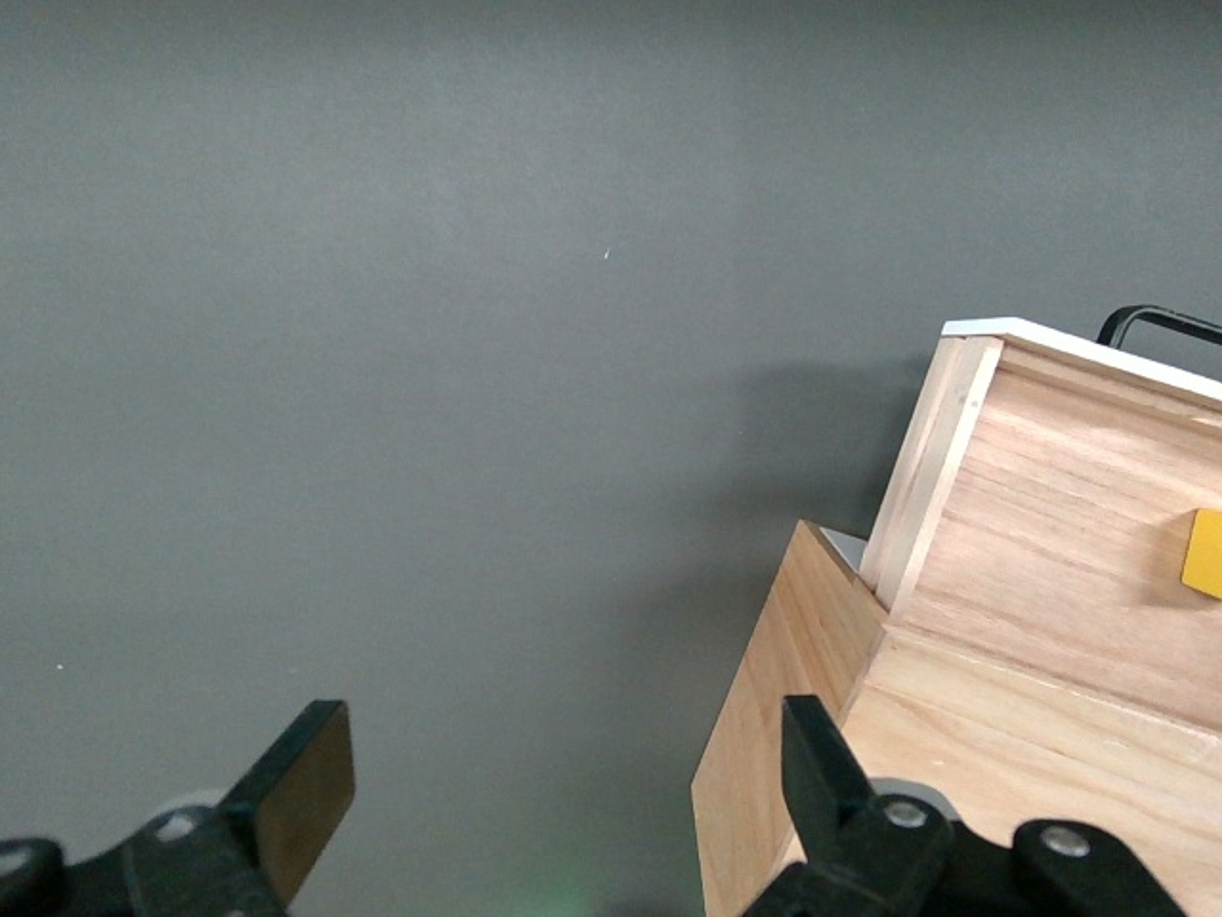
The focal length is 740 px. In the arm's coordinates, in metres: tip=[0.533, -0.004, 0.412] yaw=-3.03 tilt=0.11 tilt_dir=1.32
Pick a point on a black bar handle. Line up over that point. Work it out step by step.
Black bar handle: pixel (1159, 316)
Where the gripper would land: (624, 444)
Offset right in the picture ≈ 0.306 m
Offset up in the picture ≈ 0.091 m
Picture right, in the arm's axes = (cos(yaw), sin(yaw)) = (cos(-3.03), sin(-3.03)) = (-0.994, -0.111)
Picture up, in the arm's axes = (-sin(yaw), cos(yaw)) = (0.111, -0.994)
Move = offset right × picture right + offset up × picture up = 0.306 × (-0.994, -0.111) + 0.091 × (0.111, -0.994) = (-0.294, -0.124) m
Goal = tip + move = (0.533, -0.004) + (-0.294, -0.124) = (0.239, -0.128) m
Distance to move = √((-0.294)² + (-0.124)²) = 0.319 m
Lined up before moving (within 0.02 m)? 0.319 ≥ 0.02, so no
